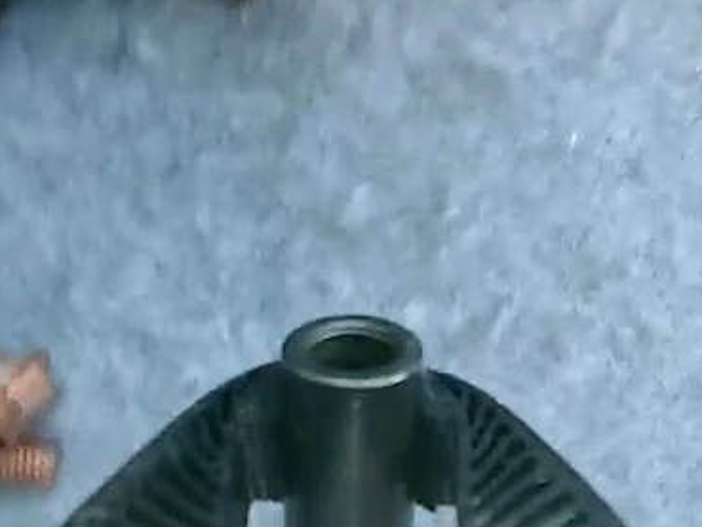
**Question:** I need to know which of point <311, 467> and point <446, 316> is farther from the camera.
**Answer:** Point <446, 316>

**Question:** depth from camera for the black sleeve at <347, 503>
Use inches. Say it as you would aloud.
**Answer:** Four inches

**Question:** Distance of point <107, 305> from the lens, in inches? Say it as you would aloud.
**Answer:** Seven inches

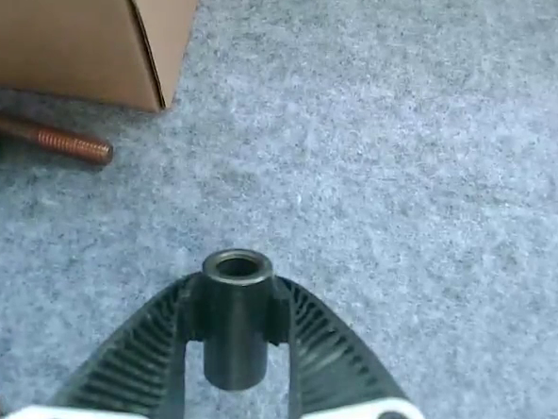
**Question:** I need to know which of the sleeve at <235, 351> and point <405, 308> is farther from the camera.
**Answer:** Point <405, 308>

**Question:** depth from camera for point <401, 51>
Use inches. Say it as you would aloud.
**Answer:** Eight inches

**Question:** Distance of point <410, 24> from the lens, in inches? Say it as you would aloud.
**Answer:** Eight inches

